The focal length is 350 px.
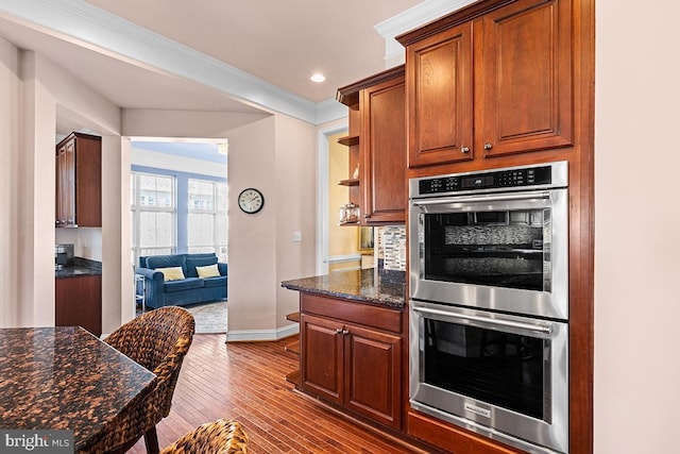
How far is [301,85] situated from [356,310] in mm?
2749

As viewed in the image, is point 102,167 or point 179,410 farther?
point 102,167

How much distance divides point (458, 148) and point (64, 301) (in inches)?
167

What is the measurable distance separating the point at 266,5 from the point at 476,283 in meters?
2.35

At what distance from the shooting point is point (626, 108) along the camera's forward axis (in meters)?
1.42

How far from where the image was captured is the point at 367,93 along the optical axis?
8.39 ft

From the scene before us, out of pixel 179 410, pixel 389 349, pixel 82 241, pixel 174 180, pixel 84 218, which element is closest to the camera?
pixel 389 349

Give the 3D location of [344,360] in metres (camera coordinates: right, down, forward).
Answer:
(0.03, 0.89, 2.32)

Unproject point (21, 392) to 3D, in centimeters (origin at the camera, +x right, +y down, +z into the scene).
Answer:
(-82, 43, 91)

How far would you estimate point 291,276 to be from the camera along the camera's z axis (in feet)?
14.2

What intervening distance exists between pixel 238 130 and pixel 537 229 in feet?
11.5

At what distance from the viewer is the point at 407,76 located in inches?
81.7

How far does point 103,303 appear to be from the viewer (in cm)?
404

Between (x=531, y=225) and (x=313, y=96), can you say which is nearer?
(x=531, y=225)

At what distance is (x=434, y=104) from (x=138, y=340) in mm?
1891

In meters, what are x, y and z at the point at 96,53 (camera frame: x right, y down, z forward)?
(-1.87, -1.33, 2.69)

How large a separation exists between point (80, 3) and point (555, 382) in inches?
144

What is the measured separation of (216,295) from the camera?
6.56m

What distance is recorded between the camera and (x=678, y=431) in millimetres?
1312

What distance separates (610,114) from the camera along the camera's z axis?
4.75 ft

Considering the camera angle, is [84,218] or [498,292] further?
[84,218]

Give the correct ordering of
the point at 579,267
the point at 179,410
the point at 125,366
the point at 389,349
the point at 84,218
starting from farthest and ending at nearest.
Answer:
the point at 84,218
the point at 179,410
the point at 389,349
the point at 579,267
the point at 125,366

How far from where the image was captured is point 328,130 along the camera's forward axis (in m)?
4.52
